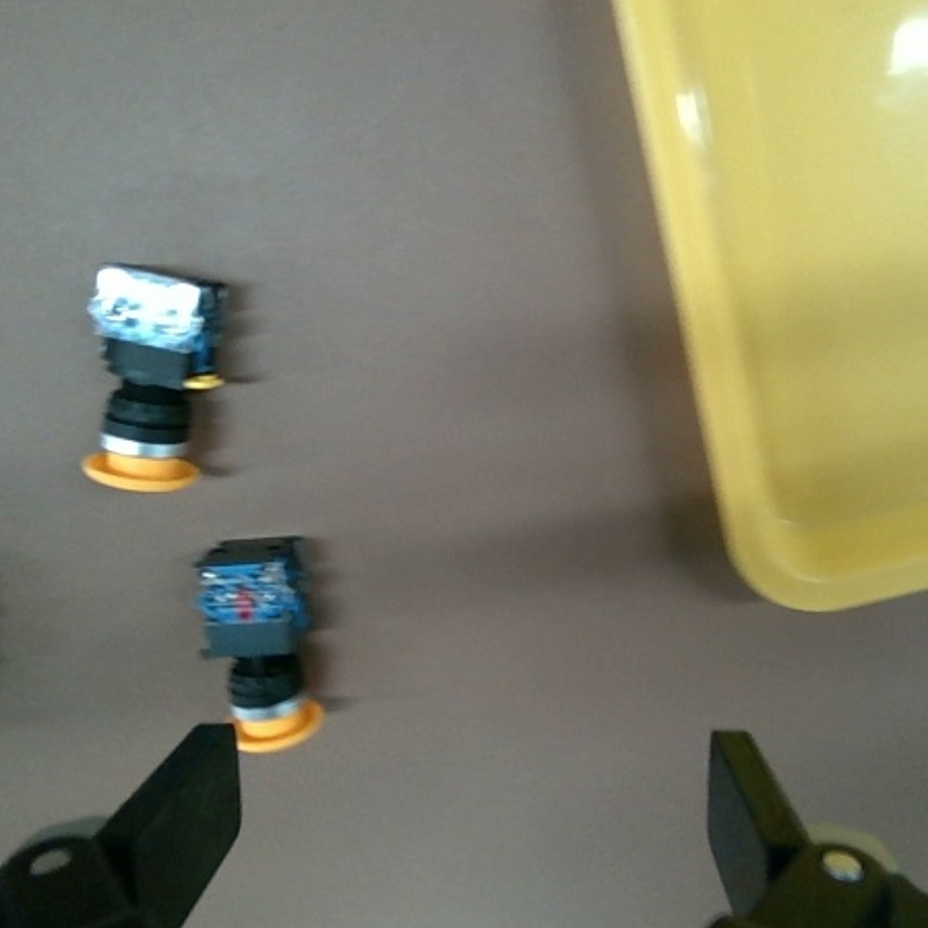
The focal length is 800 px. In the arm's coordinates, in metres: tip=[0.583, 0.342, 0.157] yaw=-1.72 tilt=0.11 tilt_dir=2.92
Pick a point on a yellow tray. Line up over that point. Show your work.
Yellow tray: pixel (922, 160)
Where the gripper would land: (506, 511)
Gap right in the picture: about 0.154 m
Gap up in the picture: about 0.132 m
Picture right, in the arm's axes = (cos(yaw), sin(yaw)) = (cos(-1.72), sin(-1.72)) = (-0.149, -0.989)
Picture up, in the arm's axes = (-sin(yaw), cos(yaw)) = (0.989, -0.149)
Move = gap right * picture right + gap up * picture up = 0.154 * (-0.149, -0.989) + 0.132 * (0.989, -0.149) = (0.108, -0.172) m
Goal = tip + move = (0.583, 0.342) + (0.108, -0.172) = (0.691, 0.170) m
Distance to move = sqrt(0.108^2 + (-0.172)^2) = 0.203 m
Lined up to begin with (within 0.02 m)? 0.203 >= 0.02, so no
